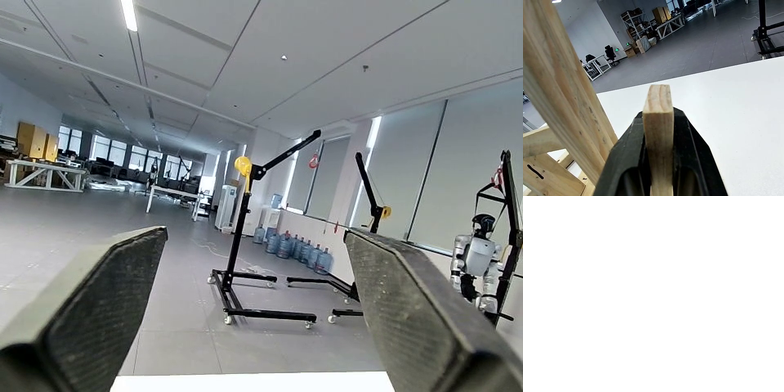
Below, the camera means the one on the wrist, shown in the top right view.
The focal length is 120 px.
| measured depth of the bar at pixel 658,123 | 5.5 cm. |
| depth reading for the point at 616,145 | 6.2 cm. |
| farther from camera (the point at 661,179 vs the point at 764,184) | The point at 764,184. |
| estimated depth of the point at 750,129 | 19.2 cm. |
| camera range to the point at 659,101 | 6.2 cm. |
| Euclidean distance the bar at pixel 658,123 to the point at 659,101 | 1.2 cm. |
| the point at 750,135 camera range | 18.6 cm. |
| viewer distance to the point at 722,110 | 23.9 cm. |
